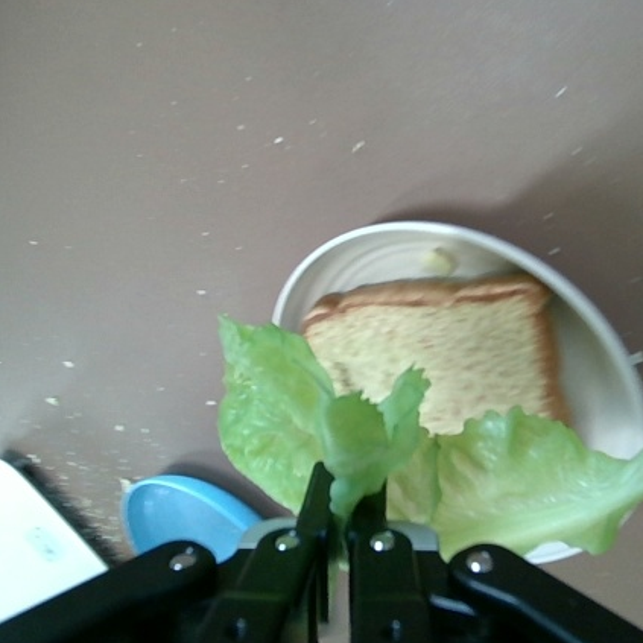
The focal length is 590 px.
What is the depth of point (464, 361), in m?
0.274
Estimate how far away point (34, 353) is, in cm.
52.0
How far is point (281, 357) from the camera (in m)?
0.177
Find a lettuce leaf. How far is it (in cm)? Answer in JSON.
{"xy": [514, 481], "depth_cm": 16.5}
